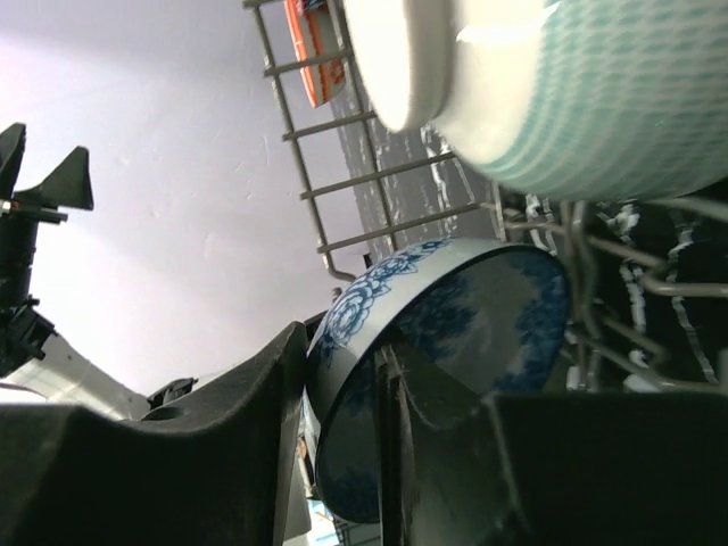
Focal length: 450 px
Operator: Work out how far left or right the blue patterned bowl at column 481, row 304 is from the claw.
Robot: Right: 5.2cm
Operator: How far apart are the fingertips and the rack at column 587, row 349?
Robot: ~10.1cm
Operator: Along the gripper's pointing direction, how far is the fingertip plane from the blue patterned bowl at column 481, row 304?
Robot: ~1.6cm
